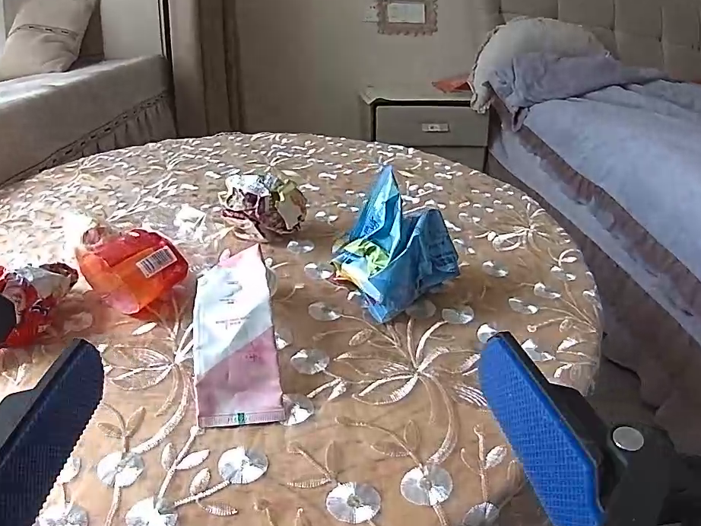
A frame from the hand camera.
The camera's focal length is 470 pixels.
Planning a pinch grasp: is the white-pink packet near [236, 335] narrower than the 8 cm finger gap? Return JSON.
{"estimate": true}
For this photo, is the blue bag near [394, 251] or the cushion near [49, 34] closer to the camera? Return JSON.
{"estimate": "blue bag"}
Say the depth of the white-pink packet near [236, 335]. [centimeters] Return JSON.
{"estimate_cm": 25.9}
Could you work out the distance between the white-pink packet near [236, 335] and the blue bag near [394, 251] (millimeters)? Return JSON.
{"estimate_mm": 114}
